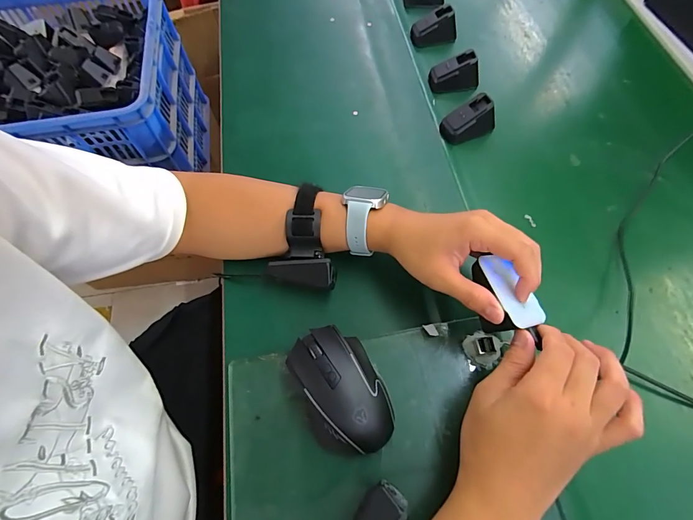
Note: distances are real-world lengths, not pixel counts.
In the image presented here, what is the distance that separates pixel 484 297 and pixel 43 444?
0.355 metres

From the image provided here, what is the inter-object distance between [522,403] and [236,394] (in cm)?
25.3

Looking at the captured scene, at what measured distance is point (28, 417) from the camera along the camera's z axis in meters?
0.248

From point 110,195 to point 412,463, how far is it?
1.115 ft

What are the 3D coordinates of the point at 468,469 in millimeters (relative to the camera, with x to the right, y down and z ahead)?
(90, 154, 265)

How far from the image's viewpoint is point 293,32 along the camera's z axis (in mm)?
615

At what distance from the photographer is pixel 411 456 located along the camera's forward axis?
12.36 inches

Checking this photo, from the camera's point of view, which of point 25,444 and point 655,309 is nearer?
point 25,444

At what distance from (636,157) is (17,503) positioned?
0.696 m

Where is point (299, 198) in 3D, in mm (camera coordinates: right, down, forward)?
(-48, -62, 366)

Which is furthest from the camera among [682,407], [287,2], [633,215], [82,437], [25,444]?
[287,2]

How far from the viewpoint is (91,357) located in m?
0.319

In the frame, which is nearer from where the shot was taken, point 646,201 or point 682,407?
point 682,407

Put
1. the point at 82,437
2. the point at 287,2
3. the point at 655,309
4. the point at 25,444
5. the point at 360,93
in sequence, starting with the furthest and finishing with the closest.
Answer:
the point at 287,2 > the point at 360,93 > the point at 655,309 > the point at 82,437 > the point at 25,444

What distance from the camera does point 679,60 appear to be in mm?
532

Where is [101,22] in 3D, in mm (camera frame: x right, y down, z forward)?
(-504, -489, 740)

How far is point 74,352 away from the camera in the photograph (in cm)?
29.8

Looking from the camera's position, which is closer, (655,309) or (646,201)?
(655,309)

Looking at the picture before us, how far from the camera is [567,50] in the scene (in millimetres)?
587

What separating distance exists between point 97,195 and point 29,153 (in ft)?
0.162

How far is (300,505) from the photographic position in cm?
30.7

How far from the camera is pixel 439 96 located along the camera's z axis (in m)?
0.533

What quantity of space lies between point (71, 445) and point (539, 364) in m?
0.371
